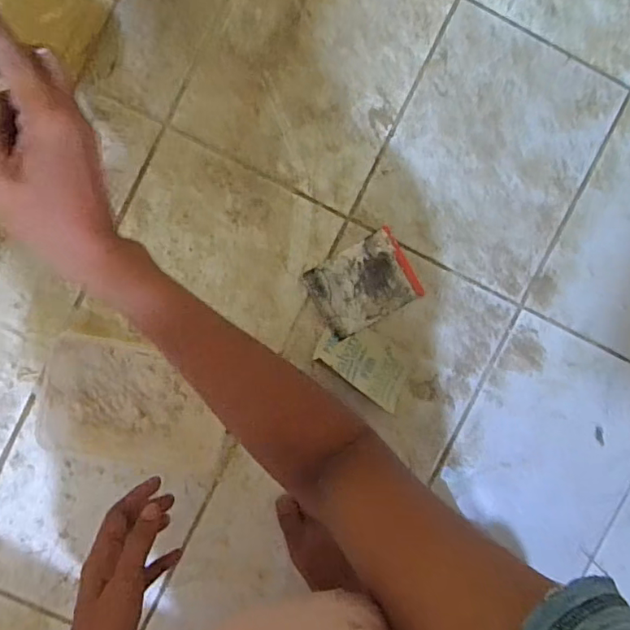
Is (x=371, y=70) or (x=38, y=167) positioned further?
(x=371, y=70)

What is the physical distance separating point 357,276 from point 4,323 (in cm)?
34.9

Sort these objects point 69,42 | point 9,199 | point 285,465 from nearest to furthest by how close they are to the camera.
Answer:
point 9,199 < point 285,465 < point 69,42

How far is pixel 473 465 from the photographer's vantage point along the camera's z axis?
0.544 m

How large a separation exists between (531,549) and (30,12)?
25.95 inches

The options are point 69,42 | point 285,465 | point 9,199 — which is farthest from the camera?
point 69,42

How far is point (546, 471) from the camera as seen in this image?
0.539 meters

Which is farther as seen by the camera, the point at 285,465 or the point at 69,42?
the point at 69,42

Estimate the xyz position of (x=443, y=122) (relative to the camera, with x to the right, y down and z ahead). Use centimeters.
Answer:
(13.1, -19.4, 50.7)

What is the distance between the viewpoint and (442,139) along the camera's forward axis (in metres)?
0.509

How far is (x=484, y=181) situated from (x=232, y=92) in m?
0.265

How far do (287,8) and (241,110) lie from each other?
10.8 cm

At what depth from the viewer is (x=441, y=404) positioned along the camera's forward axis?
538mm

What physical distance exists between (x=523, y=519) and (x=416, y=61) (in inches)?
19.03

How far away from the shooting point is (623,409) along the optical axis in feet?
1.736

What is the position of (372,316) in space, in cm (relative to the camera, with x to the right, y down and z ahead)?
(6.1, 0.1, 52.7)

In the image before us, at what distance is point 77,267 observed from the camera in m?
0.318

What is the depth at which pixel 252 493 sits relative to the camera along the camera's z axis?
555 mm

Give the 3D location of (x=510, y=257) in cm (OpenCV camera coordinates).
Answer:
(20.3, -6.0, 52.0)

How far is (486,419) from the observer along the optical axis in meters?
0.539

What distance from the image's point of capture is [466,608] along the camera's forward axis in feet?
0.830

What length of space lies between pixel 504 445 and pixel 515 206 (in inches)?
9.85

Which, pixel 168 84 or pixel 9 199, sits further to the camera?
pixel 168 84
